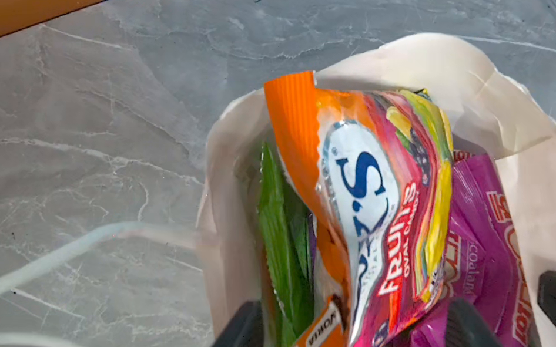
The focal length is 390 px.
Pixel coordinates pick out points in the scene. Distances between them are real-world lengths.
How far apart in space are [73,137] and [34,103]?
0.06 metres

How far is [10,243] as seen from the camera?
0.45 metres

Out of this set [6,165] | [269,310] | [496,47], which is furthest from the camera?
[6,165]

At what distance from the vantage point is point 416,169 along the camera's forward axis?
5.54 inches

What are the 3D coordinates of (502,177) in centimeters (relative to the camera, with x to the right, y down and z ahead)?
(11.6, 0.3, 19.1)

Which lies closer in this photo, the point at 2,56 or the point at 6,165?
the point at 6,165

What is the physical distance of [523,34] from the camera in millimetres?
436

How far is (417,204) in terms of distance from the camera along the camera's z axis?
143 mm

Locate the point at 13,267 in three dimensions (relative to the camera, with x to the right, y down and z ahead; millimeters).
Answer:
(-237, 74, 443)

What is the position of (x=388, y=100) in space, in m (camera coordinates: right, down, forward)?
(0.042, -0.026, 0.144)

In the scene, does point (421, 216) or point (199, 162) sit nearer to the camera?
point (421, 216)

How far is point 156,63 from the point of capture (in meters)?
0.48

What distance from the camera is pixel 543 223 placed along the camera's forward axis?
0.17 meters

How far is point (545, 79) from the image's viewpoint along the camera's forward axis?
41.9cm

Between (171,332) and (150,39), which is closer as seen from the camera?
(171,332)

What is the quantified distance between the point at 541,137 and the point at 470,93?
1.48 inches

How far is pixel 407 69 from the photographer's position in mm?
176

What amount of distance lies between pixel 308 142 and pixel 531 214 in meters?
0.13

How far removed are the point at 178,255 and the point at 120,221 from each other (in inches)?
2.69

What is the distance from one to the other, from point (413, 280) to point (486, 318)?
3.42 inches

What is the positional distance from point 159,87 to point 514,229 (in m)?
0.40

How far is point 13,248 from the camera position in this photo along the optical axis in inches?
17.66

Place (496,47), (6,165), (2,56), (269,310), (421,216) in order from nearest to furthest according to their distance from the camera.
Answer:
(421,216) → (269,310) → (496,47) → (6,165) → (2,56)
